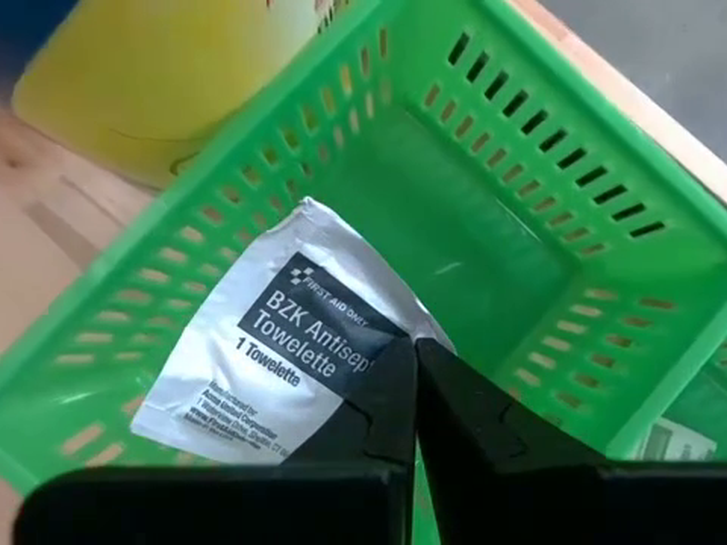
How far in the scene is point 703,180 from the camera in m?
0.173

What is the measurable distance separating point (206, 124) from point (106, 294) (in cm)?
4.7

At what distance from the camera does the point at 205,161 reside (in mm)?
112

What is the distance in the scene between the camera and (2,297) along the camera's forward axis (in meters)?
0.174

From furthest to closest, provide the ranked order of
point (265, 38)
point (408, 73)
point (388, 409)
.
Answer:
1. point (408, 73)
2. point (265, 38)
3. point (388, 409)

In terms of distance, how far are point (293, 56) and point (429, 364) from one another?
0.075m

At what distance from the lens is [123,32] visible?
77 millimetres

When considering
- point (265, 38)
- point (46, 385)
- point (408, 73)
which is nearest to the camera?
point (265, 38)

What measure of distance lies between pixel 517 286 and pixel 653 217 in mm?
50

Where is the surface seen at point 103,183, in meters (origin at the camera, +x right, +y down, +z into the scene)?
(-0.095, -0.032, 0.179)

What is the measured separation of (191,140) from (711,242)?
0.417 ft

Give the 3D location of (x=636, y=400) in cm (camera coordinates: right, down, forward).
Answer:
(6.3, 2.9, 11.1)

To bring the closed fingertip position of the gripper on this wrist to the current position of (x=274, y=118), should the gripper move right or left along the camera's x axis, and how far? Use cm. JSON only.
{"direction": "left", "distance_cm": 3.3}

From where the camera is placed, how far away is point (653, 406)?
108 mm

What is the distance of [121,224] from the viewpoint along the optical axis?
0.177 m

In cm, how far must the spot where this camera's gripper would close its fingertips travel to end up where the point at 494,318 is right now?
6.5

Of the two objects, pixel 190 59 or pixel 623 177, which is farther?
pixel 623 177

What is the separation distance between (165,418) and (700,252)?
131 millimetres

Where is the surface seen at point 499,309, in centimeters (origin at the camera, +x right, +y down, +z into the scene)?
(4.6, 1.3, 16.5)

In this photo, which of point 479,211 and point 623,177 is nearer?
point 623,177

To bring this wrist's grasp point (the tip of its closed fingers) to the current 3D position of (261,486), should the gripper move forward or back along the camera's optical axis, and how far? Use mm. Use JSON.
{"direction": "back", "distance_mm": 75}

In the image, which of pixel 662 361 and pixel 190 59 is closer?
pixel 190 59

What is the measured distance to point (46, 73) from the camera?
0.270ft

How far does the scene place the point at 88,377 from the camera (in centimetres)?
13.1

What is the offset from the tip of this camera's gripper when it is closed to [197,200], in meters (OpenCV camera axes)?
(-0.052, -0.036, 0.008)

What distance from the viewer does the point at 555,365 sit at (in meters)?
0.153

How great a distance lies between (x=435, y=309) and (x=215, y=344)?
8.8 centimetres
